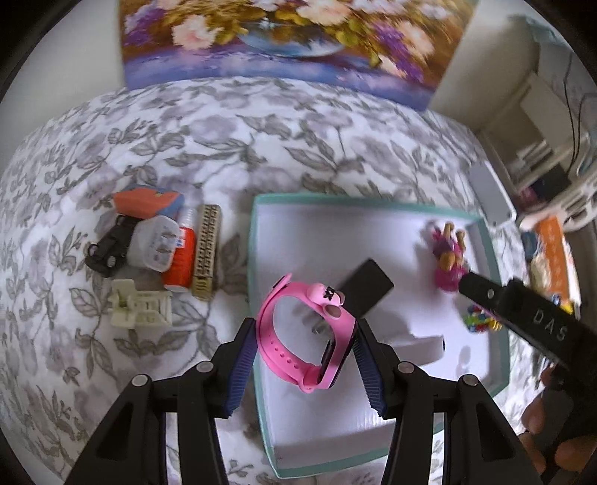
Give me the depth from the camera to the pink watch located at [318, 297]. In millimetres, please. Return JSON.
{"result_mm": 105}

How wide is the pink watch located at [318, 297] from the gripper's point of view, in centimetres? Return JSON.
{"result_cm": 5.0}

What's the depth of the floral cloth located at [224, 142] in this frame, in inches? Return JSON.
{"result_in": 9.0}

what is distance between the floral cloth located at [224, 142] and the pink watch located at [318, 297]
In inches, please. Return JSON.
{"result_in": 8.7}

